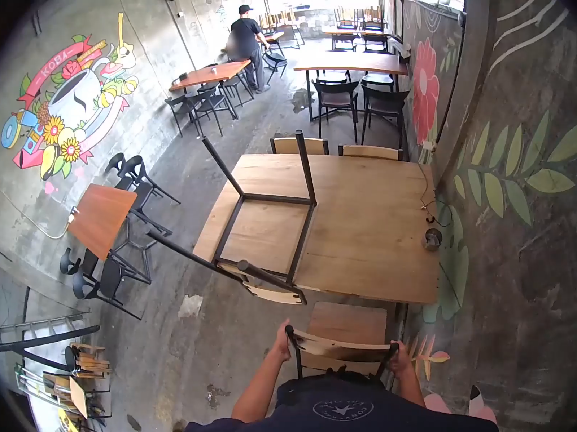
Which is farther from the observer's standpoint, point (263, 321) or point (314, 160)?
point (263, 321)

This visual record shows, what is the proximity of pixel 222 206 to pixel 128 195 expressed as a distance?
3.873 ft

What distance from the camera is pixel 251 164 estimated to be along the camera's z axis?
1.246m

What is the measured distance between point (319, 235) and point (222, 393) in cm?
152.5

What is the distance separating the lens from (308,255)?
86.7 cm

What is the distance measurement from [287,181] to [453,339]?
1.011m

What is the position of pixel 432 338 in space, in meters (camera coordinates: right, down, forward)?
(0.645, 0.556, 0.732)

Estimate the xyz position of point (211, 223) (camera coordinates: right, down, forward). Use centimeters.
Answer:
(-39.2, 3.8, 108.2)

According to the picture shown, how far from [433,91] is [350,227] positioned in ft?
3.700

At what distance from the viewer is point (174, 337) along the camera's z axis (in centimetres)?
153.2

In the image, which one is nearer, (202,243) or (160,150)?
(202,243)

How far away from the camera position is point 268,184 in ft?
3.580

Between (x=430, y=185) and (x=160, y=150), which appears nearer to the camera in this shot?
(x=430, y=185)

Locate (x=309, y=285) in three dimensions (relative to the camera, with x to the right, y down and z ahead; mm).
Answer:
(77, 262, 812)

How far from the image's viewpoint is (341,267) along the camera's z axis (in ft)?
2.659

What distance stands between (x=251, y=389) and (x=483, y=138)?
1.047 meters

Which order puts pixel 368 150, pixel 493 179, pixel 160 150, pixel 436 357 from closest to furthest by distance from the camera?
pixel 493 179
pixel 436 357
pixel 368 150
pixel 160 150

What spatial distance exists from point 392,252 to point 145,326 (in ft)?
7.034

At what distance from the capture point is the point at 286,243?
907 millimetres

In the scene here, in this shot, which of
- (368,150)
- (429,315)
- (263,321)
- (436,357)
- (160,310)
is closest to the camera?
(436,357)

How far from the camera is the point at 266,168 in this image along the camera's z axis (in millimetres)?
1180

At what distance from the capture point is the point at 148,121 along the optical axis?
2697mm

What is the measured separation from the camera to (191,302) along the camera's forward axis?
1.672m
